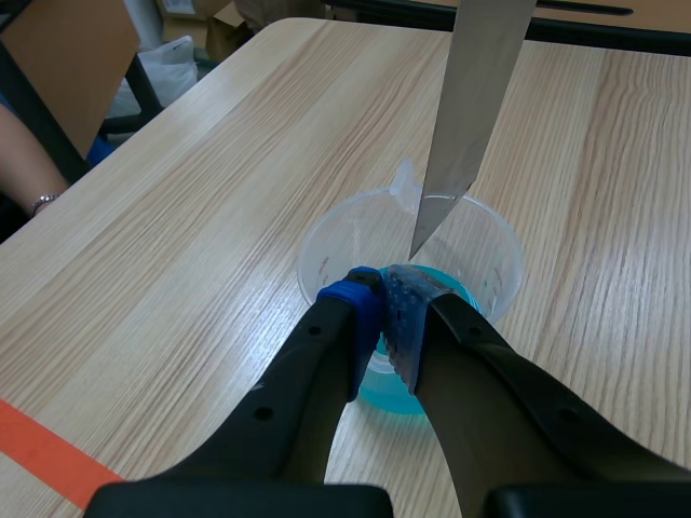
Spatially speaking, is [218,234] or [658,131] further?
[658,131]

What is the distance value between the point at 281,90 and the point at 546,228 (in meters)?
0.301

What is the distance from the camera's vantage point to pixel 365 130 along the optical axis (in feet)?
1.263

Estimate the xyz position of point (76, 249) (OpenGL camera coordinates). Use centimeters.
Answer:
(-21.1, 1.4, -32.6)

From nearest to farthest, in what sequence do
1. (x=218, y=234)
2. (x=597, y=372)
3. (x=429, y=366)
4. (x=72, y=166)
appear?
1. (x=429, y=366)
2. (x=597, y=372)
3. (x=218, y=234)
4. (x=72, y=166)

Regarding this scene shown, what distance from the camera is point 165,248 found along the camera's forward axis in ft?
1.040

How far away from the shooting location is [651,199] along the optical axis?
0.998 ft

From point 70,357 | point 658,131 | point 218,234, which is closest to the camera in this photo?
point 70,357

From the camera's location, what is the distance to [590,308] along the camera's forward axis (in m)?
0.254

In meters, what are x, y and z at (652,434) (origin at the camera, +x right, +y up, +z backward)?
(0.151, -0.083, -0.208)

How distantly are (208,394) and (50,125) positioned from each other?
3.271 ft

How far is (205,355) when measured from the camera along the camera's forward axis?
258 millimetres

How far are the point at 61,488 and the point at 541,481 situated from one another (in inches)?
9.88

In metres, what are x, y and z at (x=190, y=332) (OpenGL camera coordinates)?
(-0.101, -0.041, -0.269)

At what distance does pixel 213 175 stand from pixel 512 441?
347 mm

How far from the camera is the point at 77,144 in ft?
3.405

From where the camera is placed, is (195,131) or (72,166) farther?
(72,166)

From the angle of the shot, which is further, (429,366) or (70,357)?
(70,357)

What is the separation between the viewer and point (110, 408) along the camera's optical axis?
0.796 ft

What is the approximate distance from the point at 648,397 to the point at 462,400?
195 mm

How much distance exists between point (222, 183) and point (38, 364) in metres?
0.184

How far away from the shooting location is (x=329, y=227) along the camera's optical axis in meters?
0.205

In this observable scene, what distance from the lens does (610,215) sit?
0.979 ft
